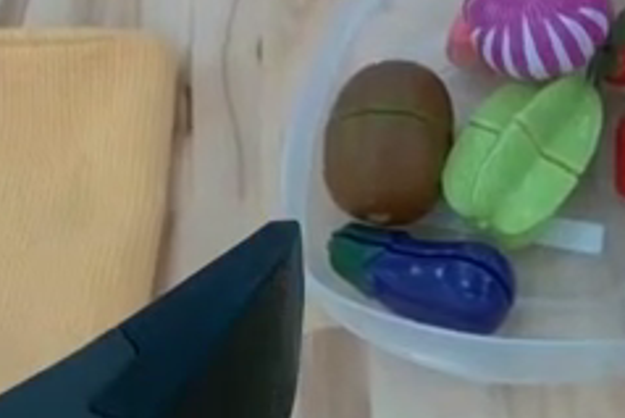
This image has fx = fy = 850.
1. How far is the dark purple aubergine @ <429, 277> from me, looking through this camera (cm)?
Roughly 30.5 centimetres.
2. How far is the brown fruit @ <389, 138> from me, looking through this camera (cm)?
Roughly 31.7 centimetres.
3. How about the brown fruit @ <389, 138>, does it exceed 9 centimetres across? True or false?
false
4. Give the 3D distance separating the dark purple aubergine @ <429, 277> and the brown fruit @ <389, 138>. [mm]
I get 53 millimetres.
